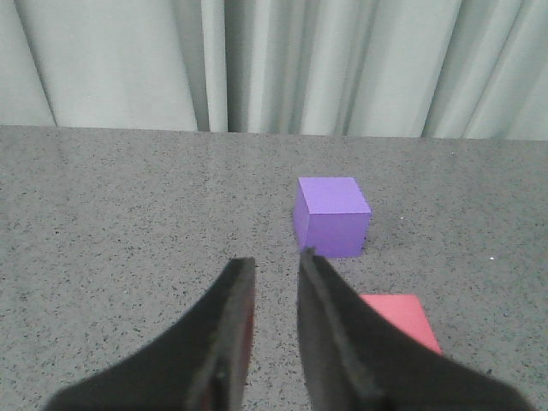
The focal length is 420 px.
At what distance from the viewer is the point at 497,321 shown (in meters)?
0.382

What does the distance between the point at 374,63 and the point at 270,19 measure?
172 mm

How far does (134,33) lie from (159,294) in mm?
344

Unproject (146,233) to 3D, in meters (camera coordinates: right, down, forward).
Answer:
(-0.133, 0.049, 0.437)

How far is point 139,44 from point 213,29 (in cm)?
9.8

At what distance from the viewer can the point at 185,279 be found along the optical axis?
0.392 meters

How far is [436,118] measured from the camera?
0.670 m

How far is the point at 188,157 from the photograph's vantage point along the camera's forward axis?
0.564m

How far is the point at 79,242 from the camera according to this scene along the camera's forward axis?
1.375 feet

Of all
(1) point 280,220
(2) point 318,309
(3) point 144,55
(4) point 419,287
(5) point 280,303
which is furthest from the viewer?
(3) point 144,55

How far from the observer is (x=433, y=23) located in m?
0.567

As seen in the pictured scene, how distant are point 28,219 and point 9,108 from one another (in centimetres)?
22.1

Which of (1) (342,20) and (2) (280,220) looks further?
(1) (342,20)

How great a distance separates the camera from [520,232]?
0.492m

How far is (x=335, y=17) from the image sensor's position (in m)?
0.560

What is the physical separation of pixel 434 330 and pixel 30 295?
351 mm

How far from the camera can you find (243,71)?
2.011ft

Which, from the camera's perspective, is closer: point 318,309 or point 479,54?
point 318,309

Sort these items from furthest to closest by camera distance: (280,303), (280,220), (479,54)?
1. (479,54)
2. (280,220)
3. (280,303)

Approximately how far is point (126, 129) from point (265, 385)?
42.7cm

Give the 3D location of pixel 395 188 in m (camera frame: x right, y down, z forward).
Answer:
(0.156, 0.003, 0.544)

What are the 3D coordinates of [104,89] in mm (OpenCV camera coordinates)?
(-233, -133, 581)
